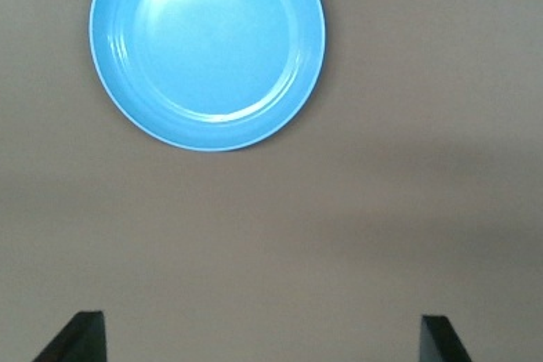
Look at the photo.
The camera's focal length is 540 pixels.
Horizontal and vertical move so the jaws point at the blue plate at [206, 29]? Left 7.1 centimeters, then up 11.5 centimeters
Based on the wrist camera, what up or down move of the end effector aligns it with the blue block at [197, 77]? The camera can't see the blue block from here.
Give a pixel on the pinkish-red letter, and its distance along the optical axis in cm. I can't spot any pinkish-red letter.
